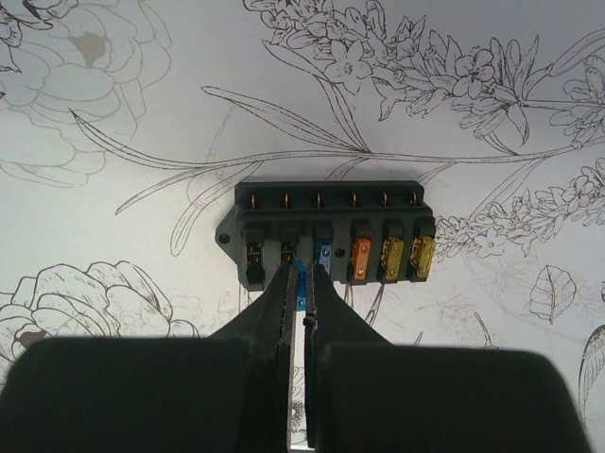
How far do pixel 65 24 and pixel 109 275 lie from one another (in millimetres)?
114

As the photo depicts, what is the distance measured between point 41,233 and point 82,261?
0.88 inches

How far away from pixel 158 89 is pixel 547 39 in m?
0.18

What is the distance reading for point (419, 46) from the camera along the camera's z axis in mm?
167

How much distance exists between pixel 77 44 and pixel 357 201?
135 mm

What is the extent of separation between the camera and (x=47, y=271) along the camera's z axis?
7.22 inches

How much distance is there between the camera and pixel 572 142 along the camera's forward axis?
0.20 meters

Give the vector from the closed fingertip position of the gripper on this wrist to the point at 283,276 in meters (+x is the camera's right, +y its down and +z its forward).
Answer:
(-0.002, -0.002, -0.025)

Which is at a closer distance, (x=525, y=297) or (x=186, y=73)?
(x=186, y=73)

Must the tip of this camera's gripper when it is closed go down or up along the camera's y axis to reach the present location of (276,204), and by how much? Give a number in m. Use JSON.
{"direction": "up", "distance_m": 0.029}

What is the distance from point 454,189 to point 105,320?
0.20 meters

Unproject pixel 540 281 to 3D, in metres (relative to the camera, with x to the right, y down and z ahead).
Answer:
(0.150, 0.034, 0.235)

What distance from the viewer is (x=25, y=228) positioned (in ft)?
0.57

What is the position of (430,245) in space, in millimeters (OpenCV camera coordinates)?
(59, 8, 175)

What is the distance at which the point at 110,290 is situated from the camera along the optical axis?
0.19 meters

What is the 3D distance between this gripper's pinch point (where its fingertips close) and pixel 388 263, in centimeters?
5.2

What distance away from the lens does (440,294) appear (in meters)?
0.23

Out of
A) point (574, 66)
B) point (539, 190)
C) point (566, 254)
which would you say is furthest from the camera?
point (566, 254)

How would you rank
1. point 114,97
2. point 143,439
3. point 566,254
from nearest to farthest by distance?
point 143,439 → point 114,97 → point 566,254

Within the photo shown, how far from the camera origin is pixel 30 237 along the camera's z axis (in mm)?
175

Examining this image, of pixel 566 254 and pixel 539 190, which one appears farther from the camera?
pixel 566 254

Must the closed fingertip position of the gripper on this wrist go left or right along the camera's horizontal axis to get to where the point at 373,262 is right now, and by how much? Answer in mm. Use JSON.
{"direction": "right", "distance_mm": 38}

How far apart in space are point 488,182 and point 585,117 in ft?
0.20

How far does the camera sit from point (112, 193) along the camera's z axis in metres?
0.17

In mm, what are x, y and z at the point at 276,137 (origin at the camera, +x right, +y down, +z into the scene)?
(-14, -43, 174)

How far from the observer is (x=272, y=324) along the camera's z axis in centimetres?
8.6
